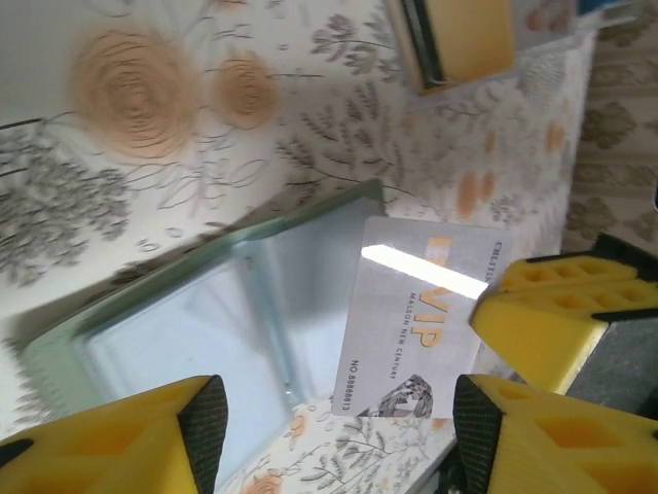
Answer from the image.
Tell me whether the whitish card near x=411, y=309 sits left of the fingers. True or false?
False.
Please report the distance between the lens and the whitish card near x=411, y=309.
Approx. 145 mm.
How far in front of the tool tip does the open card holder near x=175, y=334 sit along the gripper's pointing direction, ignoring sideways offset?
Approx. 44 mm.
Would the gripper have to move left or right to meet the open card holder near x=175, y=334?
Left.
